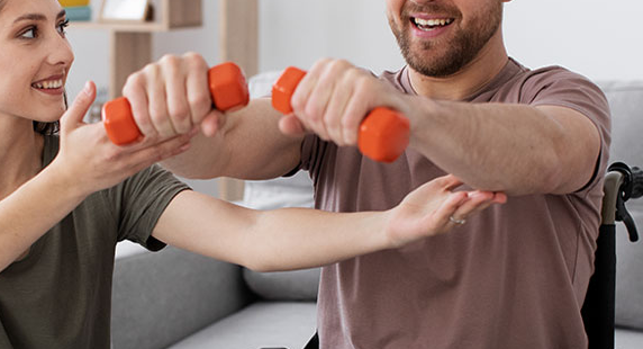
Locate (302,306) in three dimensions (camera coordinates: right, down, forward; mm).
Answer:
(-42, 298, 2731)

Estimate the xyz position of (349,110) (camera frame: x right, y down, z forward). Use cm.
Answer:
(3, -6, 113)

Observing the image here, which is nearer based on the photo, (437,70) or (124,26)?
(437,70)

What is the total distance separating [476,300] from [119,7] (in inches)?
96.8

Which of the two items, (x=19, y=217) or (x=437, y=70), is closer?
(x=19, y=217)

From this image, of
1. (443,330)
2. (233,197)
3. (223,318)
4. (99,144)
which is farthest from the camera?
(233,197)

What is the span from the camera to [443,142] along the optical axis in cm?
125

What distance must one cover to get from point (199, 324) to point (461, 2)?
4.02 feet

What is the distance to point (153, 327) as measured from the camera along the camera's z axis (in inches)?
93.8

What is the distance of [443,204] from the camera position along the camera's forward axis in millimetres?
1308

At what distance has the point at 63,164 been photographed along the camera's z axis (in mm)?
1272

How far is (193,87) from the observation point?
1.19 m

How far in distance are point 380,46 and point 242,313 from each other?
1234 mm

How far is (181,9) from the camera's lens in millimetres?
3698

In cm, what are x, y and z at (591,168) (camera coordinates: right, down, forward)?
(32, -1, 146)

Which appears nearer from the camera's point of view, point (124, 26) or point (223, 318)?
point (223, 318)

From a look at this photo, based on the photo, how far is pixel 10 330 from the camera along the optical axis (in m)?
1.43

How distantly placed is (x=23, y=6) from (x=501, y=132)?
0.61 m

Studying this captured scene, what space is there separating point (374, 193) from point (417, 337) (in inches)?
7.5

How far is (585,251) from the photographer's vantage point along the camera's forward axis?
61.0 inches

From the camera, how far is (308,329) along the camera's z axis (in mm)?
2508

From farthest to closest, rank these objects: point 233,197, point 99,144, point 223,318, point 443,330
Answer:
point 233,197 > point 223,318 > point 443,330 > point 99,144

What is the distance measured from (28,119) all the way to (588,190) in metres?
0.71
